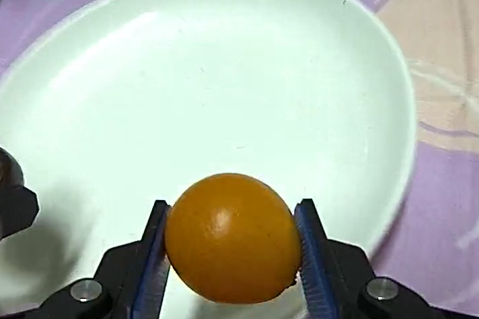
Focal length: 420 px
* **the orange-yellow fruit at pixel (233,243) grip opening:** 0.036 m
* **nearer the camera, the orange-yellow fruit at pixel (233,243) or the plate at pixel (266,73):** the orange-yellow fruit
